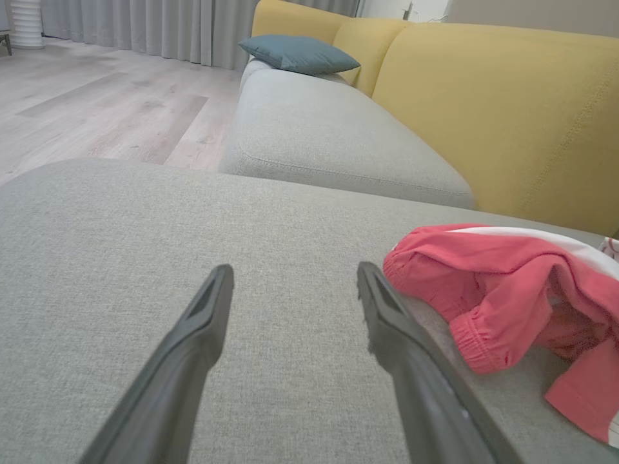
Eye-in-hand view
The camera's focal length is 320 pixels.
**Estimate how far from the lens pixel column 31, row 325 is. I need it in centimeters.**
Roughly 18.2 centimeters.

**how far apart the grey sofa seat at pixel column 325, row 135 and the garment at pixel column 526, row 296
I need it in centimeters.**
Roughly 56.8 centimeters.

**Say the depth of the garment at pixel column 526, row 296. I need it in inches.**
Roughly 7.7 inches.

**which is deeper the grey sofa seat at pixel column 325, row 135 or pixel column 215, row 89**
Pixel column 215, row 89.

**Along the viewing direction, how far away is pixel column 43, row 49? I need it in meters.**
Roughly 2.452 meters.

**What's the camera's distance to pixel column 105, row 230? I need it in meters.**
Roughly 0.268 meters.

